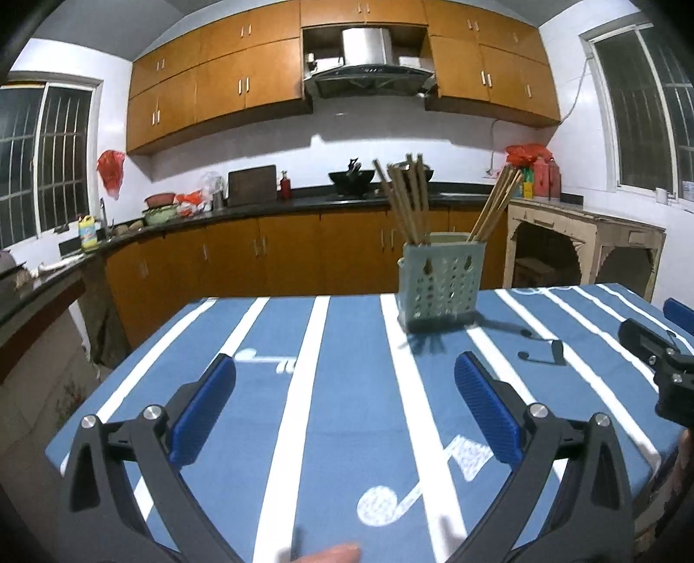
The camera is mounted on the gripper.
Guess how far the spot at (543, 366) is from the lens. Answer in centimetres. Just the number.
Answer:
28.6
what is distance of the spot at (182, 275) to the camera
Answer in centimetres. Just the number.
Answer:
166.9
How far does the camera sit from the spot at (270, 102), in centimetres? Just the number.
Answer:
143.9
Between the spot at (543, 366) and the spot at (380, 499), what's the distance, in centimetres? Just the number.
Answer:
28.4
